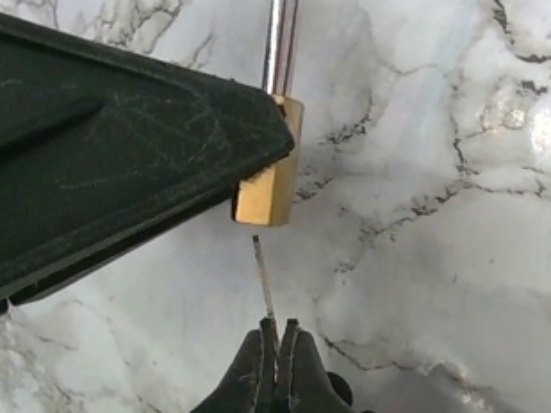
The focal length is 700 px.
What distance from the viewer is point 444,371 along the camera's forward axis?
16.7 centimetres

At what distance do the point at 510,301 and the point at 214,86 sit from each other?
0.083 m

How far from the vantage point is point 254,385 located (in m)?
0.110

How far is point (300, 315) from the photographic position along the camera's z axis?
20.3cm

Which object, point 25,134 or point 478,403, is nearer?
point 25,134

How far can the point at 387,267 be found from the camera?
183 millimetres

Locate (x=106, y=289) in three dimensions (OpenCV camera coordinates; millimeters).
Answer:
(-66, 33, 274)

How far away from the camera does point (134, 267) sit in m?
0.262

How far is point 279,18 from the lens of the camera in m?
0.140

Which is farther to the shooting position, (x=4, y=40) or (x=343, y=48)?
(x=343, y=48)

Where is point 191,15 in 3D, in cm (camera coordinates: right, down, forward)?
(-3.0, -6.8, 25.7)

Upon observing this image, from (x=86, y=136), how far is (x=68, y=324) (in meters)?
0.176

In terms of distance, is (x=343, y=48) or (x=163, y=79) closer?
(x=163, y=79)

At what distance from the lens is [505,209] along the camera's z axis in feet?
0.532

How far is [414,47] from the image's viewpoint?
0.614 ft

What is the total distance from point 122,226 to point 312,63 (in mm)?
103

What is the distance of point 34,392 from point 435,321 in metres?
0.202

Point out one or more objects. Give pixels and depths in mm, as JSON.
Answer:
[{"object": "key", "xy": [263, 278], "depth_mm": 209}, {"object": "padlock", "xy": [268, 194], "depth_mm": 138}]
